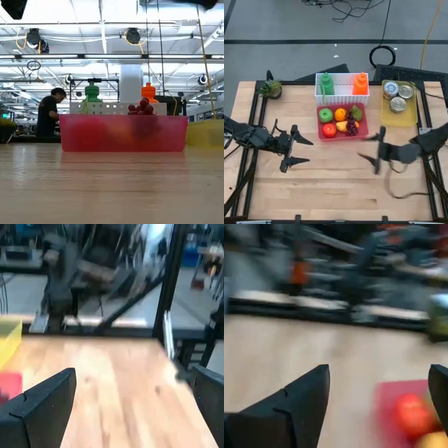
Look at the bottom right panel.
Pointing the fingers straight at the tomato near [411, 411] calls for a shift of 73 mm right and 173 mm down.
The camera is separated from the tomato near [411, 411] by 324 mm.
